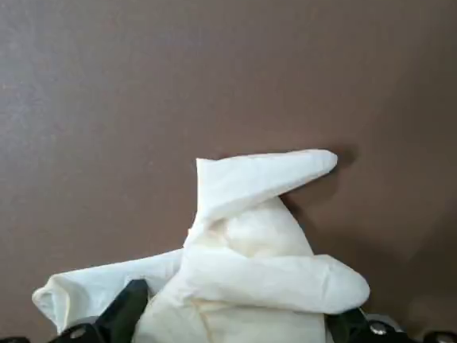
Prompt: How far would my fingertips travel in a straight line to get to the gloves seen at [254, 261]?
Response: Estimated at 0.048 m.

